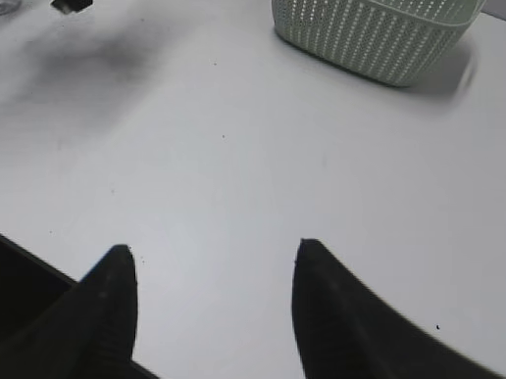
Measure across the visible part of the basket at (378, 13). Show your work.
Physical size: about 19.2 cm
Edges: (274, 25), (470, 25)
Size in the image = 470 - 274 = 196 px
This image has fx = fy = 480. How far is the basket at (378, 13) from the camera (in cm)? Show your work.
Distance = focal length * physical size / size in the image = 480 * 19.2 / 196 = 47.0 cm
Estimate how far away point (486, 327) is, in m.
0.35
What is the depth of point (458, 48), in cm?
54.9
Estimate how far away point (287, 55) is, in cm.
52.3
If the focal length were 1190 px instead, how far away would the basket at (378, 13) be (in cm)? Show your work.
Distance = focal length * physical size / size in the image = 1190 * 19.2 / 196 = 116.6 cm
